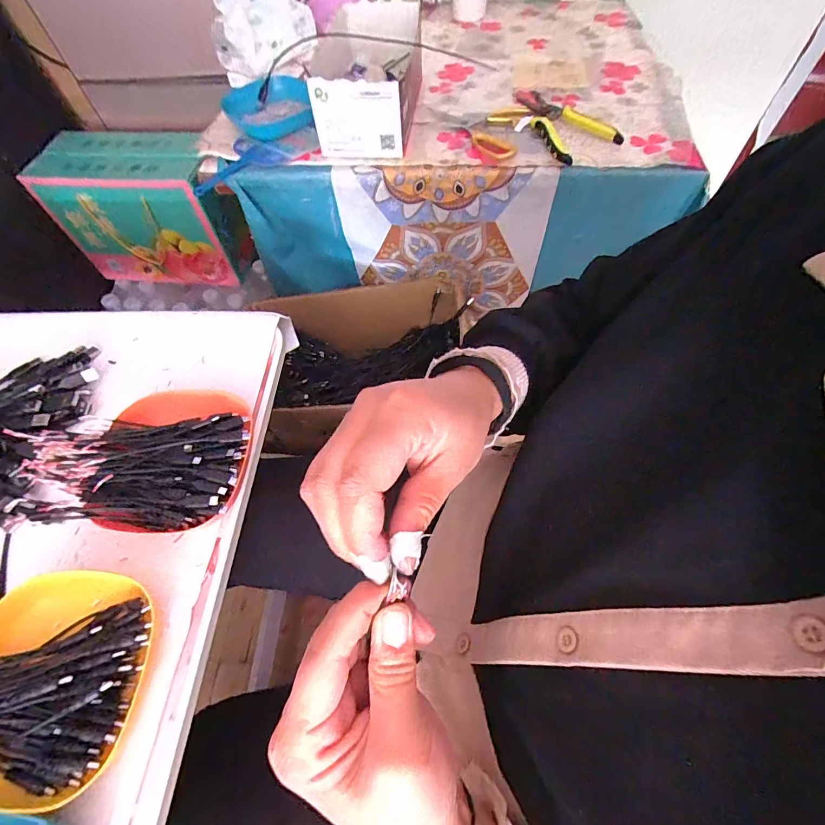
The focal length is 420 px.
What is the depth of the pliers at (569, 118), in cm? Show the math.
Edge pixels: (514, 94), (623, 143)
Actual size across the line of sight ≈ 17.4 cm
Size in the image = √((623 − 514)² + (143 − 94)²) = 120 px
Depth = focal length × actual size ÷ size in the image = 420 × 17.4 ÷ 120 = 60.9 cm
